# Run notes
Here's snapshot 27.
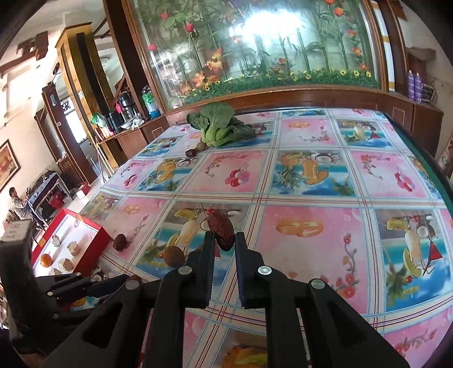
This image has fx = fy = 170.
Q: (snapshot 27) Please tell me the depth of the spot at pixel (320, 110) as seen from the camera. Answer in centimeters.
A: The depth is 38.5 centimeters.
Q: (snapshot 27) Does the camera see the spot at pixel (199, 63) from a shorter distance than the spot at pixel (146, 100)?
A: Yep.
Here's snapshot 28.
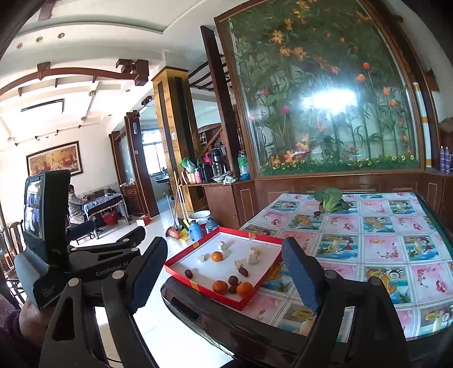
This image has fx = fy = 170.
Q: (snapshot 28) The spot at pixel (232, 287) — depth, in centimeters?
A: I'd say 33.1 centimeters.
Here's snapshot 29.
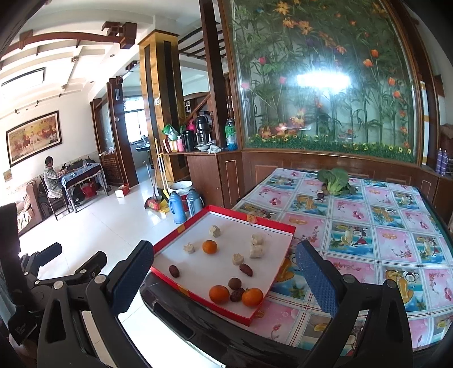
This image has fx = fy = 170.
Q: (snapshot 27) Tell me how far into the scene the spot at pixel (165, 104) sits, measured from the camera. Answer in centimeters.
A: It's roughly 127.6 centimeters from the lens.
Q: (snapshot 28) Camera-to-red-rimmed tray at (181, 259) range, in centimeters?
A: 47.4 centimeters from the camera.
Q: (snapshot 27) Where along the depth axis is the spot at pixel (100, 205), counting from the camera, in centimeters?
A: The camera is 33.4 centimeters from the spot at pixel (100, 205).
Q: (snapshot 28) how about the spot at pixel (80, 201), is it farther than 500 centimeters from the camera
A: Nope.
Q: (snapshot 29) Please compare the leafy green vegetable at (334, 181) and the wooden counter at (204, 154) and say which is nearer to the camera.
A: It looks like the leafy green vegetable is nearer.
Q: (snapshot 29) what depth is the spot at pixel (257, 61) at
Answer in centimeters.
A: The spot at pixel (257, 61) sits about 123.9 centimeters away.
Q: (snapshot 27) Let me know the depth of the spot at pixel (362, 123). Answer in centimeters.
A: 29.8 centimeters or so.
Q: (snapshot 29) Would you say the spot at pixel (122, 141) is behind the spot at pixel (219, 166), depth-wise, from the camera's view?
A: Yep.
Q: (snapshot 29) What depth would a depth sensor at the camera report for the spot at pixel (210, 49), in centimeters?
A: 133.1 centimeters.
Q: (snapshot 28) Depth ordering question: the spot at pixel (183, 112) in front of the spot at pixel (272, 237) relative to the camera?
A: Nope.
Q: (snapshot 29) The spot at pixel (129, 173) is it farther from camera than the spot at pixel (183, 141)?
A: Yep.
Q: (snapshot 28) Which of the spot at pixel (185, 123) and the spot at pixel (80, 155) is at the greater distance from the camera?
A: I think the spot at pixel (80, 155).
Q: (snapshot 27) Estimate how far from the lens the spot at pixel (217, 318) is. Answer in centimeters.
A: The spot at pixel (217, 318) sits about 12.2 centimeters away.
